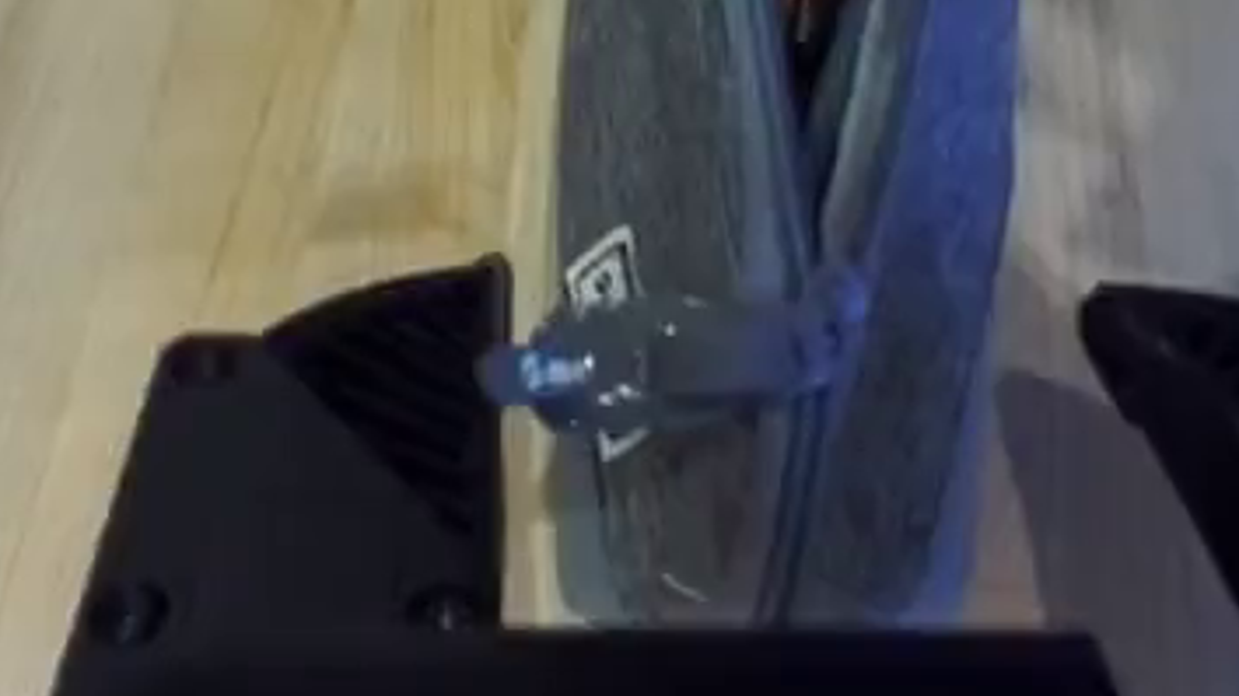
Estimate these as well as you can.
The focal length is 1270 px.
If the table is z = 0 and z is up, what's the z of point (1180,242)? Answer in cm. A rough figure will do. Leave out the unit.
0
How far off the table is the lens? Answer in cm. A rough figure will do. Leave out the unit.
25
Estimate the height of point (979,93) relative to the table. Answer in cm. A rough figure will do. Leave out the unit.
8
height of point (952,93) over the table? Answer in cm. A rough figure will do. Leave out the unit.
8
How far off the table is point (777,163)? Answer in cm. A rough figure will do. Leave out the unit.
10
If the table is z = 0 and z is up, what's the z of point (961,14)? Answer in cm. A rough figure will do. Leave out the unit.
9
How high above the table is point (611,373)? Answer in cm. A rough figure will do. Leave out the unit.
10
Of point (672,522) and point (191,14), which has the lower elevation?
point (191,14)
